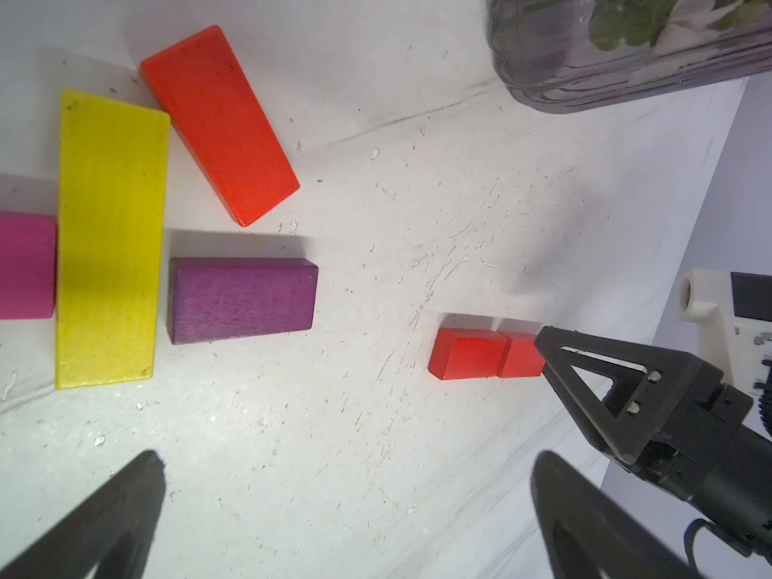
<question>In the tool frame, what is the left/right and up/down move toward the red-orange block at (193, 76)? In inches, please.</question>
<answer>Left: 2.1 in, up: 3.3 in.</answer>
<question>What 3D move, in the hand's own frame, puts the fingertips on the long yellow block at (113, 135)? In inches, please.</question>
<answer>Left: 2.9 in, up: 2.7 in, forward: 2.2 in.</answer>
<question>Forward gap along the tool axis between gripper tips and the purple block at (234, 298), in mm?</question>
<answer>Approximately 63 mm.</answer>
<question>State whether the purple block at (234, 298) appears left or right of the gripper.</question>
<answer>Left.</answer>
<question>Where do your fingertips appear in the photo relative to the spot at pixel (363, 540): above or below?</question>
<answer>Above.</answer>
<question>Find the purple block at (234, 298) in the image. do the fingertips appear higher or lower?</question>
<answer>Lower.</answer>
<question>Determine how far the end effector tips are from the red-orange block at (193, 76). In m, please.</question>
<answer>Approximately 0.123 m.</answer>
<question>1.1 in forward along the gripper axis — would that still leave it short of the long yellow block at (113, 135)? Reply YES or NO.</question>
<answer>YES.</answer>
